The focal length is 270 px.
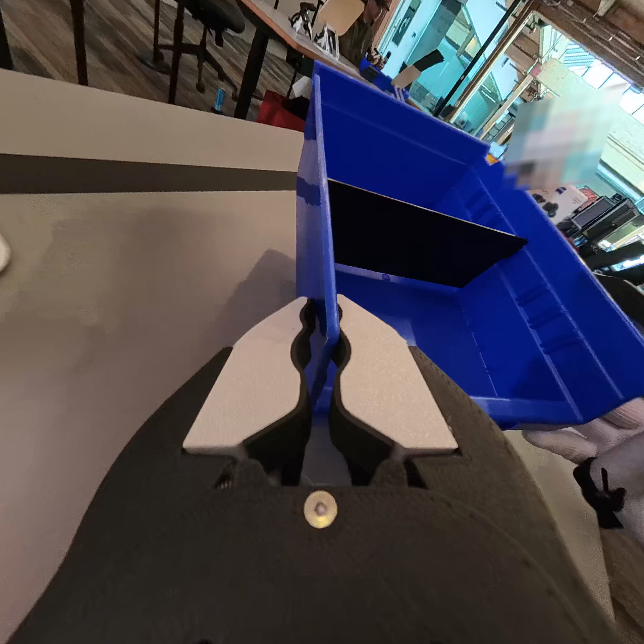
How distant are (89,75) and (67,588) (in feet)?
8.551

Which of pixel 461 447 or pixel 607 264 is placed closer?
pixel 461 447

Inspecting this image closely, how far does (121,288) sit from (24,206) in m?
0.092

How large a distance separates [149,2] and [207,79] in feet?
5.348

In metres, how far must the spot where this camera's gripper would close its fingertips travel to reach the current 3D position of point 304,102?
2.858

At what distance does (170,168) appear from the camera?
0.304 m

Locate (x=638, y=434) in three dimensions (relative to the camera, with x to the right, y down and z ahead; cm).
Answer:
(22.5, 8.0, 19.2)

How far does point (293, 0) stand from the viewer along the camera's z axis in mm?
4664

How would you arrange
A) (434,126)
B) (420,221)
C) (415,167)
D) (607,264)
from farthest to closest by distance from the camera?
(607,264)
(415,167)
(434,126)
(420,221)

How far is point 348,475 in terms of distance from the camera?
19.7cm

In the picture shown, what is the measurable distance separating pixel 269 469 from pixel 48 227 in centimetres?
24.7

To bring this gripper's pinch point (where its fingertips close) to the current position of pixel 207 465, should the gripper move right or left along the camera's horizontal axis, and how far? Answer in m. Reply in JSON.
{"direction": "left", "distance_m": 0.026}

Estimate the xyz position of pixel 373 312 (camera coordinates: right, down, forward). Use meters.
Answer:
(0.045, -0.009, 0.236)

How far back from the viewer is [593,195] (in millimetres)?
2913

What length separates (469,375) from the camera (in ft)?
0.775

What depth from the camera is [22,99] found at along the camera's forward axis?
0.256 m

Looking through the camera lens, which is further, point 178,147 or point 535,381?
point 178,147

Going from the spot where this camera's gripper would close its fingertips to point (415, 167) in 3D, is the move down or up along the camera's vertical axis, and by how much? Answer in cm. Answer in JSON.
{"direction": "up", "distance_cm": 15.9}

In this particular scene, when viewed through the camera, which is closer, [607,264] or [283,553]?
[283,553]

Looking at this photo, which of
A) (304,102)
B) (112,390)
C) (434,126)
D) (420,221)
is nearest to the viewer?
(112,390)

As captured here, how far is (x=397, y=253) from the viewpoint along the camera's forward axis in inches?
9.40

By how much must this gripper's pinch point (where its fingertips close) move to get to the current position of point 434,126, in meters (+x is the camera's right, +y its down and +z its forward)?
(0.111, -0.183, 0.125)

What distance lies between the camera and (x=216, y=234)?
0.909 feet

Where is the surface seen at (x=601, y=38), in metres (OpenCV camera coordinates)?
(4.803, -4.872, 4.642)

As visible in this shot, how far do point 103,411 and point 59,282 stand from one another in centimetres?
9.6

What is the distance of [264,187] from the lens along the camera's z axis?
38.1 centimetres

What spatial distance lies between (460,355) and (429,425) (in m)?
0.203
